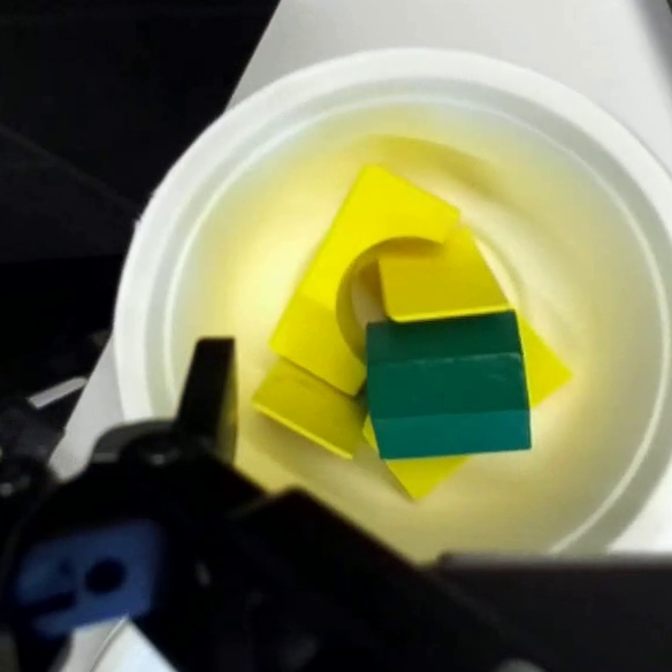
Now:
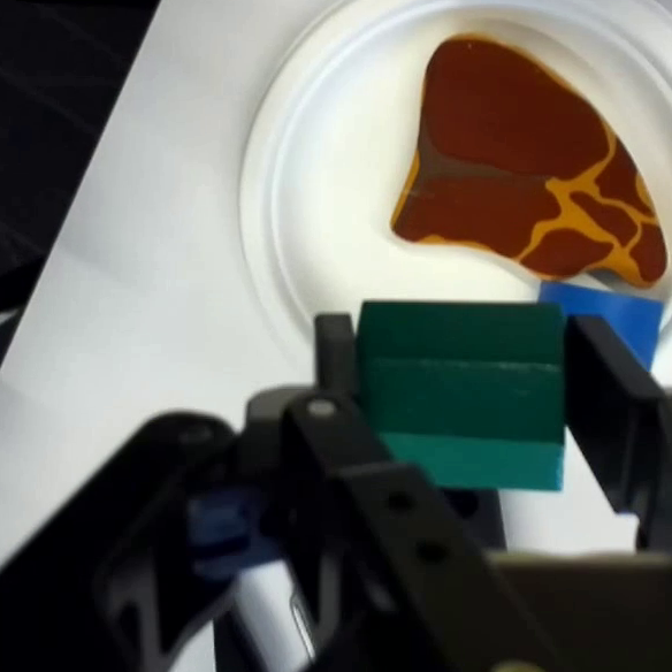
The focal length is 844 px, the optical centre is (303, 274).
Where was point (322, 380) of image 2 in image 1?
on the gripper
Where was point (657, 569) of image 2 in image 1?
on the gripper
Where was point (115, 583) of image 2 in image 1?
on the gripper
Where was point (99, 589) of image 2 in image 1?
on the gripper
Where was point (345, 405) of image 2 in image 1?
on the gripper
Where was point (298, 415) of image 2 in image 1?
on the gripper
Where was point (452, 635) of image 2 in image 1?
on the gripper
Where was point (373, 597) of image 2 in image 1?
on the gripper
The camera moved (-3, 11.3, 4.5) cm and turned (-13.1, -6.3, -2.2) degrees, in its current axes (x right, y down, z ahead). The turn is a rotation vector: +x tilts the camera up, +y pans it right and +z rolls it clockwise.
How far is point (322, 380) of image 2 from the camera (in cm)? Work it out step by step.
In image 1: it moves with the camera, so can't triangulate
Depth: about 14.0 cm
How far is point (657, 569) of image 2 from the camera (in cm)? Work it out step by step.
In image 1: it moves with the camera, so can't triangulate
Depth: about 9.6 cm
